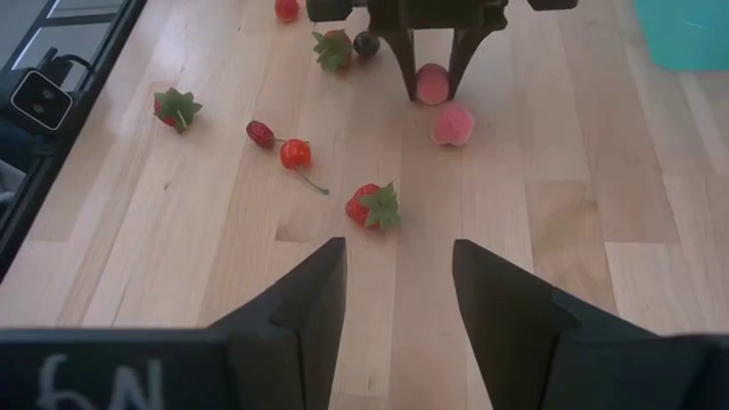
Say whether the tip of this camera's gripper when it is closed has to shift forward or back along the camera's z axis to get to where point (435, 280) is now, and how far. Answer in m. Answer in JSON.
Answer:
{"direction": "forward", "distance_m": 0.144}

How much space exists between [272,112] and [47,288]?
0.234 meters

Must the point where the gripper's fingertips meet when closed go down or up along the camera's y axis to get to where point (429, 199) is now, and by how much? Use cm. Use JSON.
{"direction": "up", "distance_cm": 2.2}

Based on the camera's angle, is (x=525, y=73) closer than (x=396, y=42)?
No

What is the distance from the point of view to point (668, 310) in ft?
0.740

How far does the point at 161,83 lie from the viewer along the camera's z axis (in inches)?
15.02

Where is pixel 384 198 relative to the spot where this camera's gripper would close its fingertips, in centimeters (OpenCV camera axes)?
(0.4, -2.3, 14.5)

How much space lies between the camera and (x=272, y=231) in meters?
0.287

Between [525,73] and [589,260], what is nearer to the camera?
[589,260]

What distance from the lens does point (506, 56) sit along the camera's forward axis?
13.16 inches

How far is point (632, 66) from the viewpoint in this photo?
31.0cm

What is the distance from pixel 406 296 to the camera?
251 mm

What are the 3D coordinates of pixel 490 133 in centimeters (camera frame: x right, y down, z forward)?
(10.4, -5.8, 30.0)

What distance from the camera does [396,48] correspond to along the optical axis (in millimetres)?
282

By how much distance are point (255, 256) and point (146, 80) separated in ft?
0.823

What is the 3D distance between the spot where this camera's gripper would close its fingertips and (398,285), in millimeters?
151

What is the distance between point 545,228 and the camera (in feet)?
0.849

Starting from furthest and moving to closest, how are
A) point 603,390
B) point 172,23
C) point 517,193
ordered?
point 172,23, point 517,193, point 603,390

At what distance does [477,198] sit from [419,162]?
0.178 feet

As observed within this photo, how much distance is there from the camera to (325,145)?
0.317 m

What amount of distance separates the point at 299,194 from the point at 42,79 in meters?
0.272

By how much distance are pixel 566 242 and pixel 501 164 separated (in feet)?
0.241

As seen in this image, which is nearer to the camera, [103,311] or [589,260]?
[589,260]

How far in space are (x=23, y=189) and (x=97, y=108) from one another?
0.336ft

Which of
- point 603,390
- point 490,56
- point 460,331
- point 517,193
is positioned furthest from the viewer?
point 490,56

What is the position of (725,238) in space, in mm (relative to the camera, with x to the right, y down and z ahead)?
(237, 22, 239)

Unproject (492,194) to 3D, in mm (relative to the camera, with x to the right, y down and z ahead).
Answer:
(97, -8, 276)
